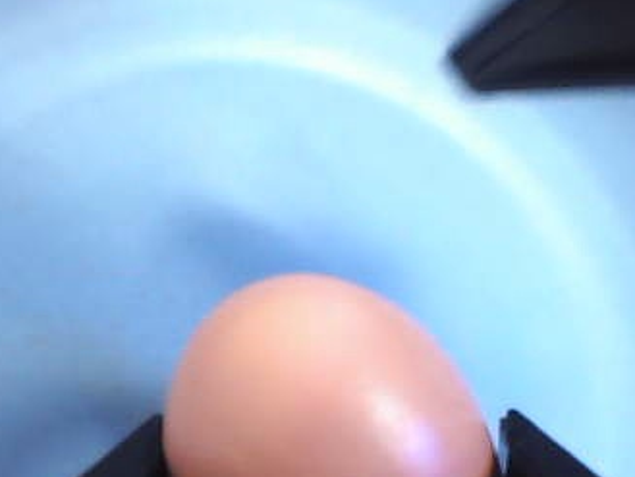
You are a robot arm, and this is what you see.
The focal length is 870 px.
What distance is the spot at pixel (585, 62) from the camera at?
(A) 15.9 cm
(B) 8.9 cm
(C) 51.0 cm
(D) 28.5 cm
A
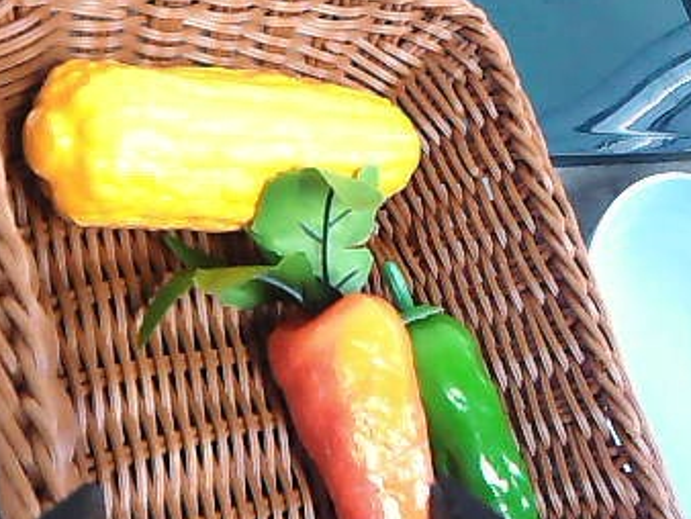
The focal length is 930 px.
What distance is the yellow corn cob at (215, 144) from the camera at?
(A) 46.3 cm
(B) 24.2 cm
B
